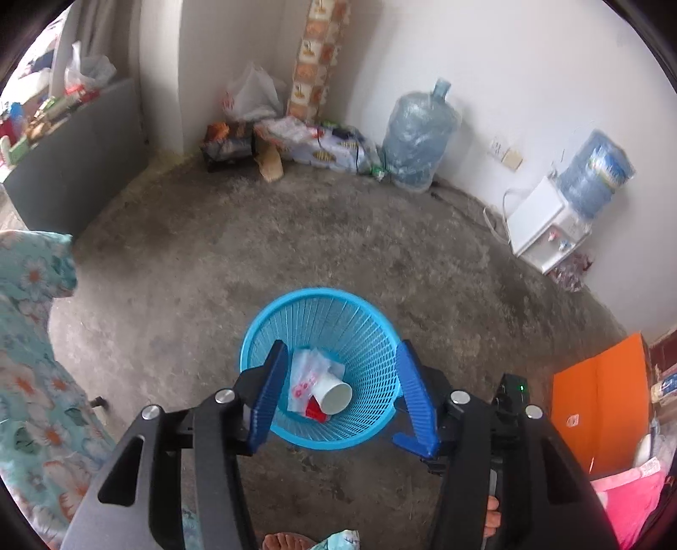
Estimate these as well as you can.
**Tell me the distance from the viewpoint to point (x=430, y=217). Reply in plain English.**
Estimated at 96.8cm.

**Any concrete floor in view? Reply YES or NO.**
YES

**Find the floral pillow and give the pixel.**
I can't find the floral pillow in this picture.

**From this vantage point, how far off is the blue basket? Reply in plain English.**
It's about 43.3cm away.

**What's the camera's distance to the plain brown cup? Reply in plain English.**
I don't see the plain brown cup anywhere in the frame.

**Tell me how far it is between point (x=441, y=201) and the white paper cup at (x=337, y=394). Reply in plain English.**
94.5cm

